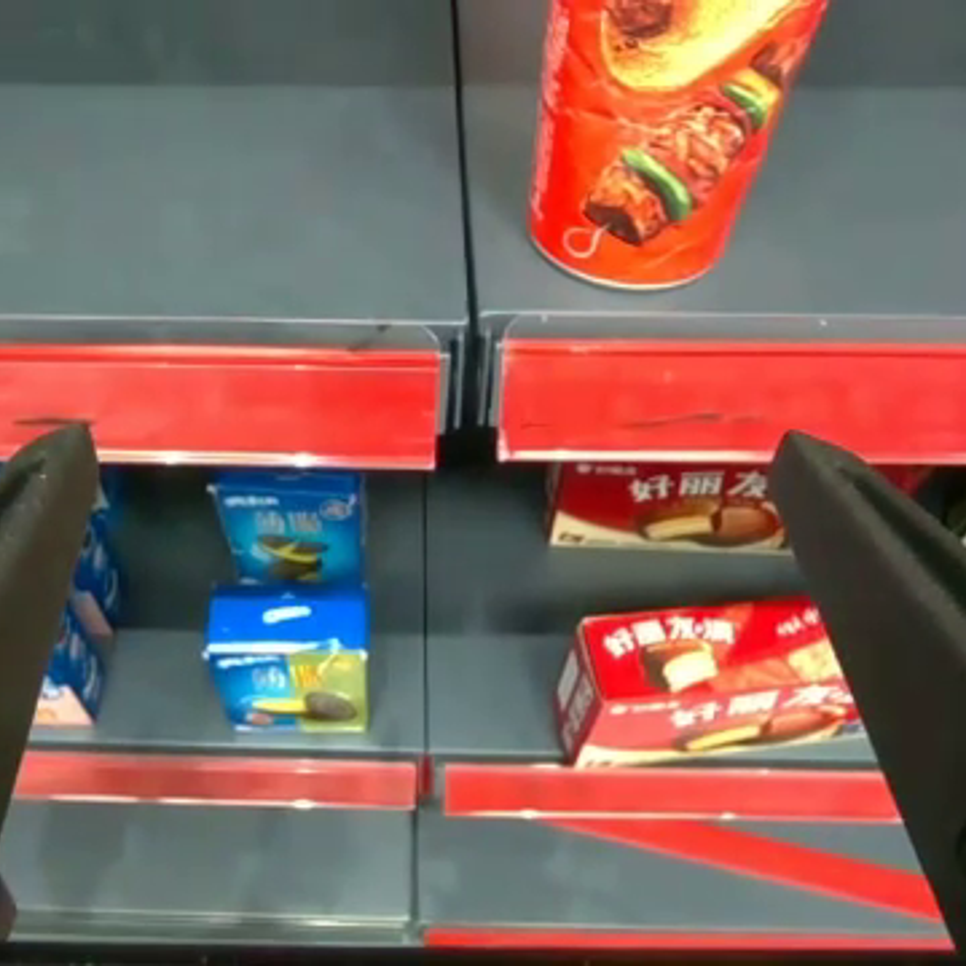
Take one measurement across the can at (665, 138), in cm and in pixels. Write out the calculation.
Real span ≈ 6.7 cm
Endpoints: (537, 126), (766, 148)
Apparent span = sqrt((766 - 537)^2 + (148 - 126)^2) = 230 px
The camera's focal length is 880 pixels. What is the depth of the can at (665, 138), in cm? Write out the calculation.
Depth = focal length * real span / apparent span = 880 * 6.7 / 230 = 25.6 cm
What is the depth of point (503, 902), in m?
0.93
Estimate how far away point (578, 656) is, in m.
0.59
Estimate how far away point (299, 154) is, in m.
0.33
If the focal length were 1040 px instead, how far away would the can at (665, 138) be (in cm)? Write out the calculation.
Depth = focal length * real span / apparent span = 1040 * 6.7 / 230 = 30.3 cm
